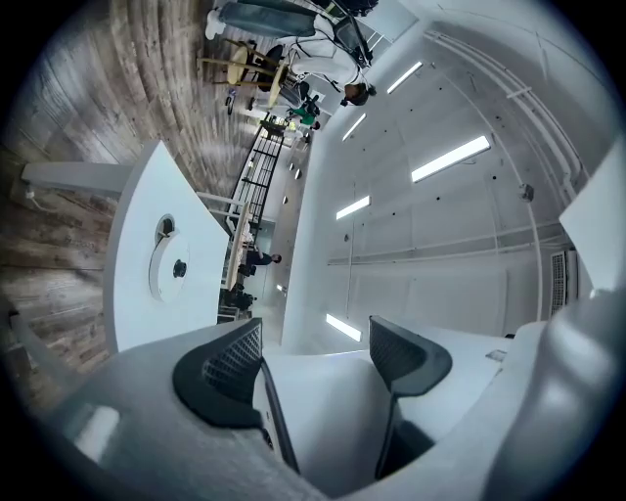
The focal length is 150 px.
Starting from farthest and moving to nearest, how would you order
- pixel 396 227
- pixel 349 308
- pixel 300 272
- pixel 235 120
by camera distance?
pixel 300 272, pixel 349 308, pixel 396 227, pixel 235 120

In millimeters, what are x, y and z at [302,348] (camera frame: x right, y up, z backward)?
(-354, -3054, -3981)

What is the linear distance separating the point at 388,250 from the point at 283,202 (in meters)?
4.276

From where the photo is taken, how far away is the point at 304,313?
13.668ft

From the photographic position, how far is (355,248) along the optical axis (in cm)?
380.4

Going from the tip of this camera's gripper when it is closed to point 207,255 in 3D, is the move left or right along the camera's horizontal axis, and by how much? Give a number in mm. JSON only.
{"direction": "left", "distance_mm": 394}

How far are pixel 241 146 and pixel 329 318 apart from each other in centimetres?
440.3

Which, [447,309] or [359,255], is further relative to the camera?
[359,255]

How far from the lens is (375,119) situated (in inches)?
151.97

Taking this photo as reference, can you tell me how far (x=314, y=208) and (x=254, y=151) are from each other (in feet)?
9.452

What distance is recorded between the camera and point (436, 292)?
1.742 m

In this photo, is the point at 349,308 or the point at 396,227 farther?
the point at 349,308

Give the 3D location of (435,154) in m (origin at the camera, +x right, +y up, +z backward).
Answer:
(2.346, 1.826, -2.096)

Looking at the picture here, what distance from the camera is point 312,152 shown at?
4.964 metres

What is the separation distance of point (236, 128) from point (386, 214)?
3472mm

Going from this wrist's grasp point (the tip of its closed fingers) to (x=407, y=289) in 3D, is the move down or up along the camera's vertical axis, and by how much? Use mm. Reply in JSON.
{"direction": "down", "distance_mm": 631}

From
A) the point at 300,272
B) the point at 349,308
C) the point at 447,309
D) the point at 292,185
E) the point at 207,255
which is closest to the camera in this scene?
the point at 207,255

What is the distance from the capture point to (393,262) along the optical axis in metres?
2.518

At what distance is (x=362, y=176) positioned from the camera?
13.930 ft

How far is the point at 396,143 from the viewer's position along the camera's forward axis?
3.103m

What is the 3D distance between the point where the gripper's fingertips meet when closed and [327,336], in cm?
430.7

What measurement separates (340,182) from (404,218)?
3184mm

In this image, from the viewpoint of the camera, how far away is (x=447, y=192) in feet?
6.146

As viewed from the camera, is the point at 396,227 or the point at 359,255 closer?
the point at 396,227

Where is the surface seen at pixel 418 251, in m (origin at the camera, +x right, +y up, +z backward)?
(1.657, -0.059, -2.089)

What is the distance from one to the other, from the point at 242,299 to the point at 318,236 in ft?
10.919

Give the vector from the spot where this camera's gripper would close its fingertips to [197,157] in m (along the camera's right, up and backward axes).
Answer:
(-1.270, 1.037, -1.086)
